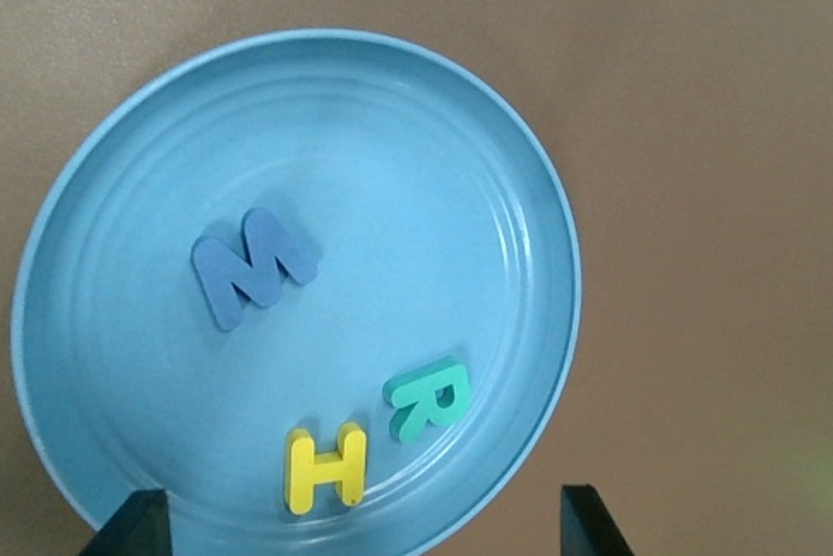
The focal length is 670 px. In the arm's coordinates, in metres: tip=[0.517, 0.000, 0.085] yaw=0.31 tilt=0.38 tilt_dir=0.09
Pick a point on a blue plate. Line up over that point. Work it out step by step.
Blue plate: at (401, 174)
Spot straight below the gripper: (291, 371)
Error right in the picture ≈ 0.045 m
Error up in the picture ≈ 0.071 m
Picture right, in the arm's axes = (cos(yaw), sin(yaw)) = (cos(0.31), sin(0.31)) = (0.952, 0.305)
Picture up, in the arm's axes = (-sin(yaw), cos(yaw)) = (-0.305, 0.952)
Move = error right * picture right + error up * picture up = 0.045 * (0.952, 0.305) + 0.071 * (-0.305, 0.952) = (0.021, 0.081) m
Target = tip + move = (0.517, 0.000) + (0.021, 0.081) = (0.538, 0.081) m
Length of the move = sqrt(0.021^2 + 0.081^2) = 0.084 m
Already lined up (within 0.02 m)? 0.084 >= 0.02, so no
